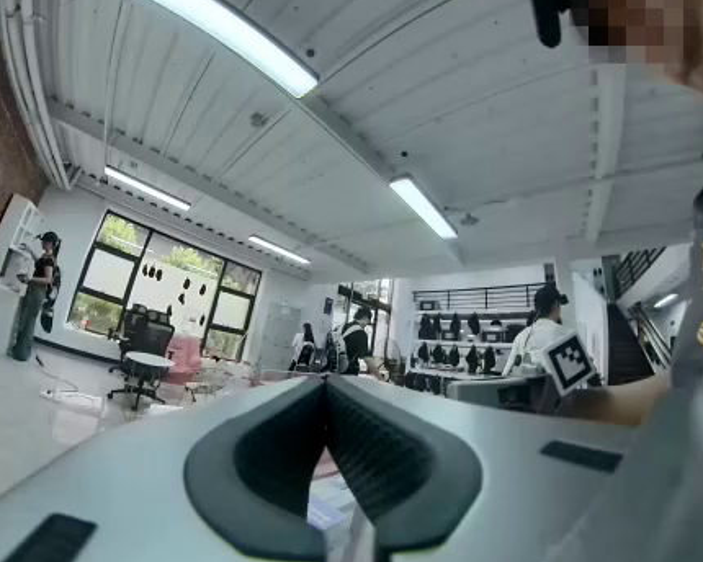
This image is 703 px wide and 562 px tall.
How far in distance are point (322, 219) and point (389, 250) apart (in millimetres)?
1369

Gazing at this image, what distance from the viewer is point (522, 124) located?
151.1cm

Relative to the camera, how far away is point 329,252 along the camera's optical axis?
4.366m

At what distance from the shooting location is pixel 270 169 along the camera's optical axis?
7.998ft

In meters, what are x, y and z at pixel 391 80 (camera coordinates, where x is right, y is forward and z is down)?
(0.304, 1.370, -1.344)

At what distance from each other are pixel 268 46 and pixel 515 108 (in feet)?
5.570

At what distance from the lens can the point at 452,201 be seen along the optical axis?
264.7 cm

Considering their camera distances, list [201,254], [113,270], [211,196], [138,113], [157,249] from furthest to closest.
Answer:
[201,254], [157,249], [113,270], [211,196], [138,113]

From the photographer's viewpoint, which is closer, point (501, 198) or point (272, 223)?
point (501, 198)

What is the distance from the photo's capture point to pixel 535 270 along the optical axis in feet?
19.379

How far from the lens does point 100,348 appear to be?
284.8 centimetres

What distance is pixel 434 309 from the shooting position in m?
3.671

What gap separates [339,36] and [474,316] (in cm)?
325.9

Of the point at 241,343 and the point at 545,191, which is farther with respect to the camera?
the point at 241,343

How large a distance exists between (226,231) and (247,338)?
2.288 m

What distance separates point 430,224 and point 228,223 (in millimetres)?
3385

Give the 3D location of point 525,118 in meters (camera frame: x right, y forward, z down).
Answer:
(1.346, 1.450, -1.183)

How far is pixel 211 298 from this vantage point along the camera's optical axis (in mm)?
4693

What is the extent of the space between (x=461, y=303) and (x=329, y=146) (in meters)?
5.297

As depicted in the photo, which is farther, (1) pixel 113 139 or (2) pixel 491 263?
(2) pixel 491 263

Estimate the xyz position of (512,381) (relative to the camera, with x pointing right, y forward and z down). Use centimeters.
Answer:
(20.3, 27.8, 12.8)

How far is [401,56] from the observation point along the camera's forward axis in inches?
46.87

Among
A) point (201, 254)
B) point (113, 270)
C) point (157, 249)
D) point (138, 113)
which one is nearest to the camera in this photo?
point (138, 113)
